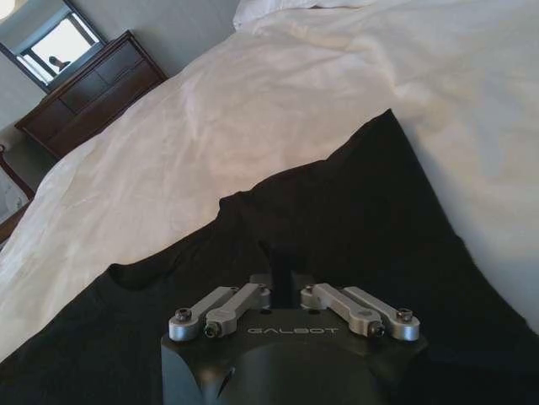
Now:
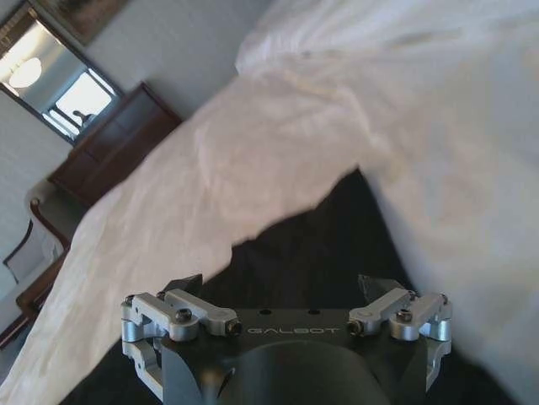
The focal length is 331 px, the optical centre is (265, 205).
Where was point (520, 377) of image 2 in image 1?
out of view
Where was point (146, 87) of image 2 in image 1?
[132, 37]
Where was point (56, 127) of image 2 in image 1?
[30, 71]
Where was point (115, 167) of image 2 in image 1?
[92, 121]
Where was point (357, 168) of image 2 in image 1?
[389, 112]
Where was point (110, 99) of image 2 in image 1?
[91, 47]
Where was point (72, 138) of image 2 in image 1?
[47, 84]
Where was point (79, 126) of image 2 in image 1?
[55, 74]
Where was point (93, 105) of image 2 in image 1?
[72, 53]
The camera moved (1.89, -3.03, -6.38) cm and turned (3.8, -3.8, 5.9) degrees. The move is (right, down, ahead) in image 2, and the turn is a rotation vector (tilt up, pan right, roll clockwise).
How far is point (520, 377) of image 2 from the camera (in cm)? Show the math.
In image 1: out of view, so can't triangulate
Depth by eye: about 17.2 cm
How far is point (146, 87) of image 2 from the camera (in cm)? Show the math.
In image 1: (132, 37)
Lens distortion: small
Without the rotation = (132, 37) rotated by (-3.8, 3.8, -5.9) degrees = (146, 80)
Shift in y = 80 - 87 = -7 px, too small to triangulate
Depth by eye: about 271.2 cm
